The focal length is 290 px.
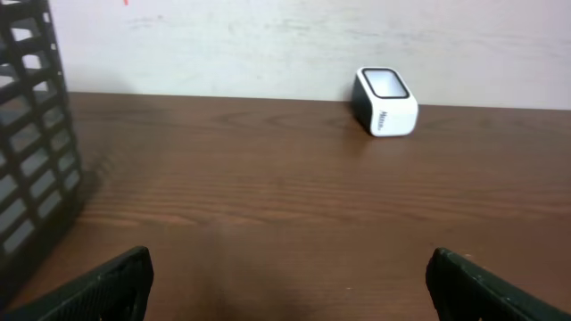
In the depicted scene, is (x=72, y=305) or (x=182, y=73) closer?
(x=72, y=305)

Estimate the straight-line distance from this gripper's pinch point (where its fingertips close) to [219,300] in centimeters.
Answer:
18.3

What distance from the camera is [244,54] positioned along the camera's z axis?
56.1cm

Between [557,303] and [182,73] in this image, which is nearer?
[557,303]

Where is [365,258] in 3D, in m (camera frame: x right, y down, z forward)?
(0.079, 0.099, 0.296)

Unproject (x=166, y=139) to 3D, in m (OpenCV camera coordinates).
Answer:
(-0.190, -0.034, 0.451)

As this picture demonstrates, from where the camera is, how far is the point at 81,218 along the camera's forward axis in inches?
12.11

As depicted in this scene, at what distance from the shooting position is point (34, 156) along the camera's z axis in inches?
8.82

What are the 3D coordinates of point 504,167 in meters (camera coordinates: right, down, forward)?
(0.347, 0.010, 0.461)

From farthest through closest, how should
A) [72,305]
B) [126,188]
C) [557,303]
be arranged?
[126,188] → [557,303] → [72,305]

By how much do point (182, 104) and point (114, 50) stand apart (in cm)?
15.7

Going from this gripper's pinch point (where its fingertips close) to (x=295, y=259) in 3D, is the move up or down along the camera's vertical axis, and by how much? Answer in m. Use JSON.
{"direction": "down", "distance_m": 0.064}

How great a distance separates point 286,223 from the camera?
32.6 cm

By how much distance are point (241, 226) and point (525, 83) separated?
71.5 cm

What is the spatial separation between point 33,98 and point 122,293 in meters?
0.214

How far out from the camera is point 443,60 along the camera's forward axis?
59.9cm

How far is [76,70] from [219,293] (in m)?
0.541

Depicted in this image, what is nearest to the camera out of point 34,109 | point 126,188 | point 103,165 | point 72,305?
point 72,305

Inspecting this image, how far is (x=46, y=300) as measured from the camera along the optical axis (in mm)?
63

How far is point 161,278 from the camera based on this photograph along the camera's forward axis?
25.9 centimetres

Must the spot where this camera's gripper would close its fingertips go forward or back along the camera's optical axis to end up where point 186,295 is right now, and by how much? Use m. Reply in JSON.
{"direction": "forward", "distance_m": 0.153}

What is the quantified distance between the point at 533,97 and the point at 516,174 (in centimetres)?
35.5

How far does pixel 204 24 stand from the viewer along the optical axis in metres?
0.526

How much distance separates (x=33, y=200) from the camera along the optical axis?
0.752ft

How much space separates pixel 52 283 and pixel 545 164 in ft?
2.224

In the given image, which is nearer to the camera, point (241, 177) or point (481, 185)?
point (241, 177)

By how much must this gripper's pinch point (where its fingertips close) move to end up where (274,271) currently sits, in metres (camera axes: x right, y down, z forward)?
(-0.012, 0.071, 0.179)
